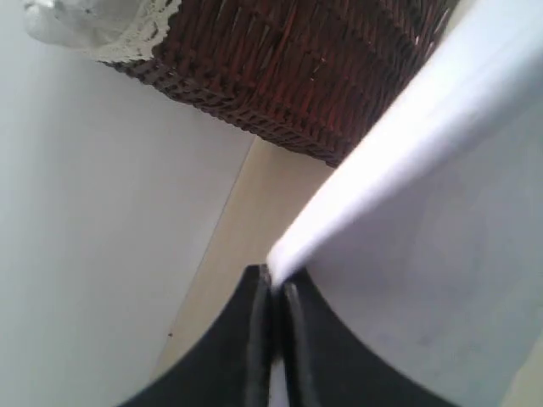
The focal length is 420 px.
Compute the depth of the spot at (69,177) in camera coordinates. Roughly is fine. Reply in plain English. The spot at (69,177) sits about 55 cm away.
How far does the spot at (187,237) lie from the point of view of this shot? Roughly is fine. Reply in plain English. About 69 cm.
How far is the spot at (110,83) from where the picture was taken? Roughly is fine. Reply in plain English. Estimated at 54 cm.
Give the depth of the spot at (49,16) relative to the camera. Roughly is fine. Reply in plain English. Maybe 28 cm.
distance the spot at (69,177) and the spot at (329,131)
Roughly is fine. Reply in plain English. Looks like 35 cm.
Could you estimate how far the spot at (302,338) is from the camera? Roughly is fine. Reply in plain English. About 8 cm.
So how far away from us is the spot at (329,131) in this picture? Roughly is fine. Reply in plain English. 43 cm, roughly.
